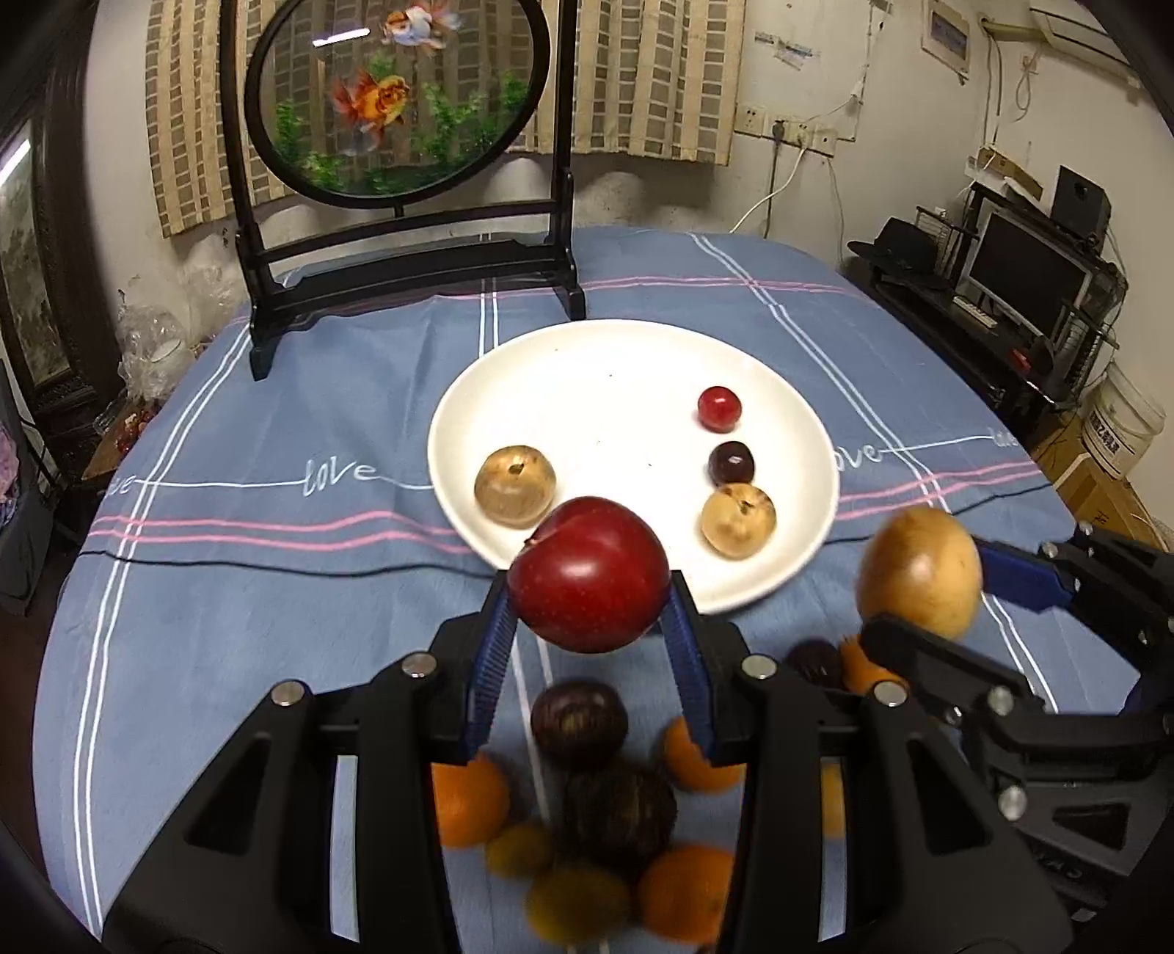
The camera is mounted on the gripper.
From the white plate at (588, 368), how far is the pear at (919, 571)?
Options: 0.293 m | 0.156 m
0.293 m
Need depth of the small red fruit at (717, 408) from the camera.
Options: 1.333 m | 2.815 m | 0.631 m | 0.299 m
0.299 m
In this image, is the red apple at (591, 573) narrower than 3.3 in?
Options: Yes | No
Yes
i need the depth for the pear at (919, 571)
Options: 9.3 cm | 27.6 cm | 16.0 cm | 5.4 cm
9.3 cm
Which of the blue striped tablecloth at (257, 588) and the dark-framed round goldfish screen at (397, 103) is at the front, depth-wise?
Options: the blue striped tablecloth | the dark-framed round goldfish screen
the blue striped tablecloth
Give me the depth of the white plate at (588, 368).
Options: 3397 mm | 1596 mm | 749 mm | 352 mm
352 mm
